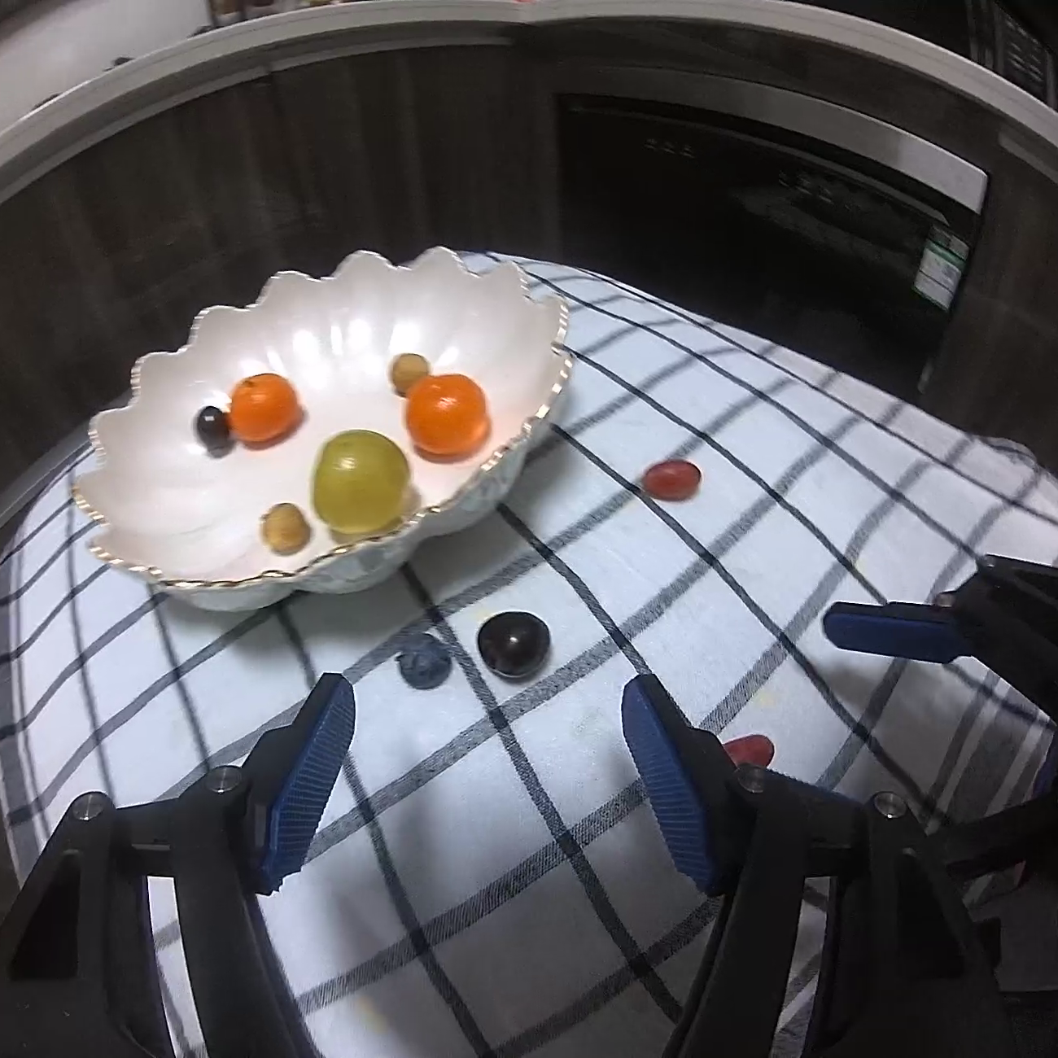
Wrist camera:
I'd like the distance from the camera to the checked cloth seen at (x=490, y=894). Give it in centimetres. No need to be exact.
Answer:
Maybe 14 cm.
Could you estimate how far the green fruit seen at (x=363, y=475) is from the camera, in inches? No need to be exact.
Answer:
Its depth is about 8 in.
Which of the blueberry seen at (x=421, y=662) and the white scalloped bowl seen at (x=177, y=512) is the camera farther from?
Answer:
Probably the white scalloped bowl.
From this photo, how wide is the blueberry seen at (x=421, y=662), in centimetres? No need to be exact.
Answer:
I'd put it at 2 cm.
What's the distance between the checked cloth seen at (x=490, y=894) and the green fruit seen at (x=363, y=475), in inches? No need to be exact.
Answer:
My estimate is 7 in.
